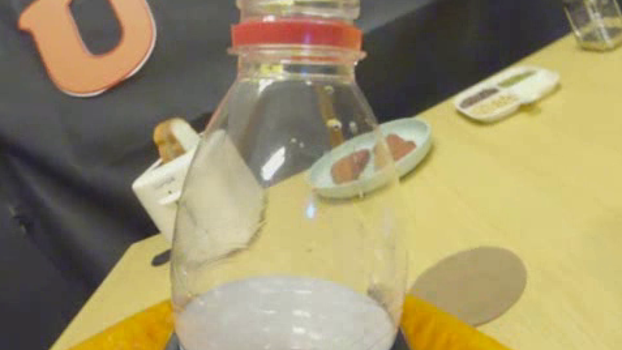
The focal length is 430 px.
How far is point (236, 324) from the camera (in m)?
0.085
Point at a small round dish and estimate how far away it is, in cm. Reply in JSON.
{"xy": [411, 131], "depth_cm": 61.0}
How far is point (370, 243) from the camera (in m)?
0.089
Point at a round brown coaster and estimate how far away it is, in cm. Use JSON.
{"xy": [470, 285], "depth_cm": 27.7}
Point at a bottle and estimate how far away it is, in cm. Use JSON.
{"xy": [290, 265], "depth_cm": 8.5}
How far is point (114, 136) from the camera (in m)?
0.836
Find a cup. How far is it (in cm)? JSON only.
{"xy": [591, 7], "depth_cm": 55.0}
